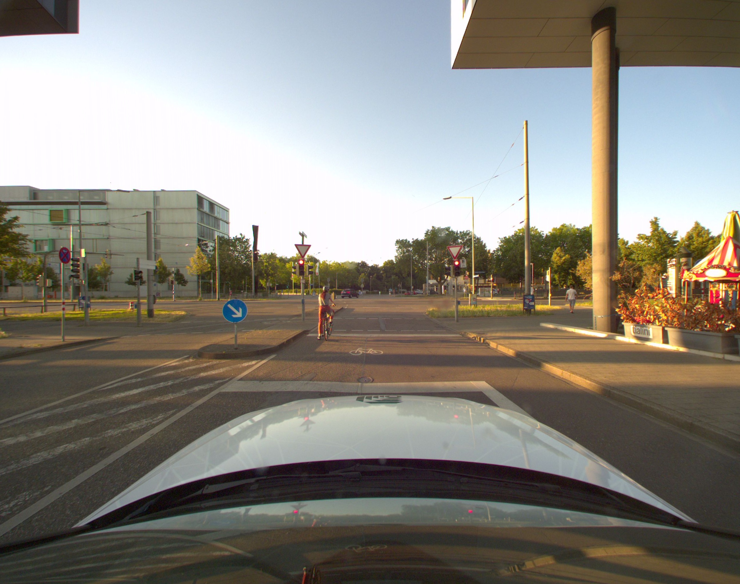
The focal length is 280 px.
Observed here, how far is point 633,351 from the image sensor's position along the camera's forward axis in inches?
245

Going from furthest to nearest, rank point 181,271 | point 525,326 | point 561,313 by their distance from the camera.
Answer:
point 181,271
point 561,313
point 525,326

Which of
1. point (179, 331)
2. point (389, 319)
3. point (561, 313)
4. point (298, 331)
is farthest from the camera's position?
point (561, 313)

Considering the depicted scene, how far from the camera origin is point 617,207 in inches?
422

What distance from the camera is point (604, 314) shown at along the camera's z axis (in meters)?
9.24

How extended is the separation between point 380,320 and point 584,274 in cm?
905

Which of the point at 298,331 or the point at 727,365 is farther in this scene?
the point at 298,331

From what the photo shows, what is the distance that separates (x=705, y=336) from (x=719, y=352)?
354 millimetres

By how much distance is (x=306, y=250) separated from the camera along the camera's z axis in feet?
46.7

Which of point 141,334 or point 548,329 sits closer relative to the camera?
point 548,329

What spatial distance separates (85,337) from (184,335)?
160 inches

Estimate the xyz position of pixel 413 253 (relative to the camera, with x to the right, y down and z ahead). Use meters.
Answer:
(9.13, -8.56, 65.44)

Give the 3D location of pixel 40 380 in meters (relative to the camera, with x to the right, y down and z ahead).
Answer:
(-6.39, 1.70, 5.29)

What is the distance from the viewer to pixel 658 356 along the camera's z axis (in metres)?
5.85

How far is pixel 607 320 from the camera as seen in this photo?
9.21 metres

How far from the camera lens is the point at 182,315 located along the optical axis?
18.4m

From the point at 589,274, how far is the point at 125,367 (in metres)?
14.1

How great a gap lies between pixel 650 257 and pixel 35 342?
36.5 meters

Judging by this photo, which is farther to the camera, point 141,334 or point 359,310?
point 359,310

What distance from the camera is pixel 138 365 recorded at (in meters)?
6.20

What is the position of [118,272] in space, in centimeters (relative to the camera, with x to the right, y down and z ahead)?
(-6337, -439, 6849)

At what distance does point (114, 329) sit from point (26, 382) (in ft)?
32.6

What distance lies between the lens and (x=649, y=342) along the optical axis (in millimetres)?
7015
